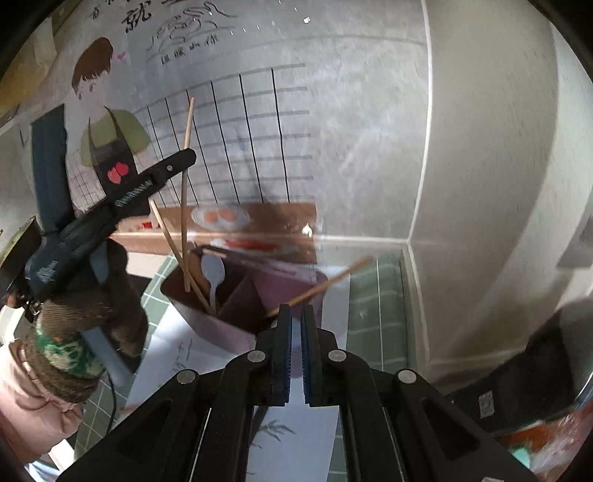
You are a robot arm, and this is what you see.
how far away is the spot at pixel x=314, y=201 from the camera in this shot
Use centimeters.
32.1

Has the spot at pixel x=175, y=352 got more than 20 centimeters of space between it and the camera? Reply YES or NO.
YES

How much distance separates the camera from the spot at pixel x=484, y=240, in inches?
4.9

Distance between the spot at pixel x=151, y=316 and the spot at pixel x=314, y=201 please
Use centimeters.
33.4

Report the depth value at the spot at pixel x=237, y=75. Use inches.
8.3

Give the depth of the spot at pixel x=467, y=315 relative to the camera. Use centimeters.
13.8

